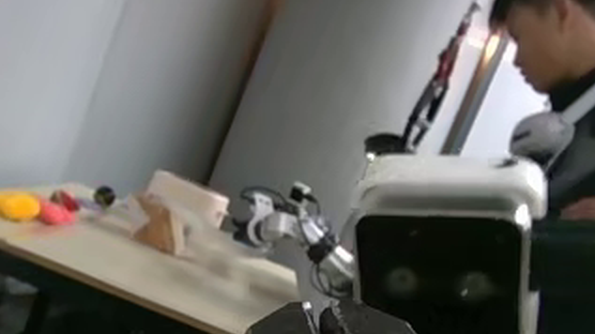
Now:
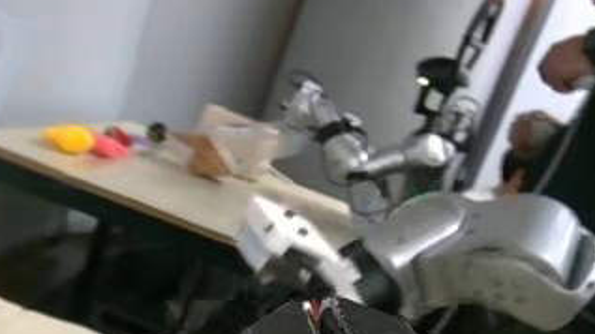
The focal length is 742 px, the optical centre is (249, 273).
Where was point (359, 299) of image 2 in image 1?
out of view
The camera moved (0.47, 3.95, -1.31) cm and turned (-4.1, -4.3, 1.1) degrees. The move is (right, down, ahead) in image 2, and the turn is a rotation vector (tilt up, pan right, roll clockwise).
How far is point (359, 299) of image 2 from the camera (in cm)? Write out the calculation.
Same point in image 1: out of view, so can't triangulate
Estimated depth ~ 39.8 cm
